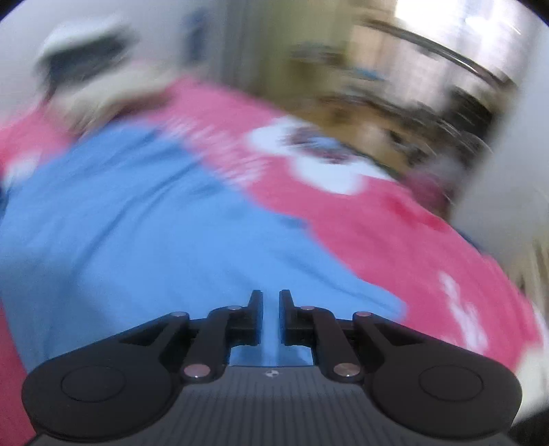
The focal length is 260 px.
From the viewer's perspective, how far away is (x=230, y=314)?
0.092 meters

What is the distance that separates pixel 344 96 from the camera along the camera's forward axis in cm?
229.1

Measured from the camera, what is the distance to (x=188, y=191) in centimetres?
27.0

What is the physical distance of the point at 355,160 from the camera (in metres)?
0.405

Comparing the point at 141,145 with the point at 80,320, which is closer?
the point at 80,320

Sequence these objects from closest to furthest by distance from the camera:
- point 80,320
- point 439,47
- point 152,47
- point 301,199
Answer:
point 80,320, point 301,199, point 152,47, point 439,47

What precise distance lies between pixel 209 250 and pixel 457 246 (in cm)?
34.7

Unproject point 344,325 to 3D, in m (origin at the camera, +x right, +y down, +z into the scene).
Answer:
(0.025, 0.033, 0.087)

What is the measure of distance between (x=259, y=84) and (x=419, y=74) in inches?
68.08

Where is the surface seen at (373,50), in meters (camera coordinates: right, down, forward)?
(1.103, -2.077, 2.144)

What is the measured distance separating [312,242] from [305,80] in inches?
84.24

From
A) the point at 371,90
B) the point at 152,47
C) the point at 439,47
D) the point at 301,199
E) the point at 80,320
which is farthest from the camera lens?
the point at 371,90

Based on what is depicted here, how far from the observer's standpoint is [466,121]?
3.601 feet

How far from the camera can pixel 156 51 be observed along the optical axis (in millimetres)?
1207

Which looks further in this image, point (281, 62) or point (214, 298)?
point (281, 62)

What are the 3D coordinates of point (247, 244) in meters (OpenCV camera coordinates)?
(-0.025, 0.007, 0.236)

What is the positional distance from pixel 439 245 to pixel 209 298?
304mm

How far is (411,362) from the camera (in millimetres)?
55

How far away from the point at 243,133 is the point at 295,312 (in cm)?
35.3

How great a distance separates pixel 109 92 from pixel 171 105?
131mm

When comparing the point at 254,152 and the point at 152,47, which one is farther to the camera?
the point at 152,47

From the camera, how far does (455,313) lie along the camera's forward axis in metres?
0.227

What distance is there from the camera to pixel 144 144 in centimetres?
31.9
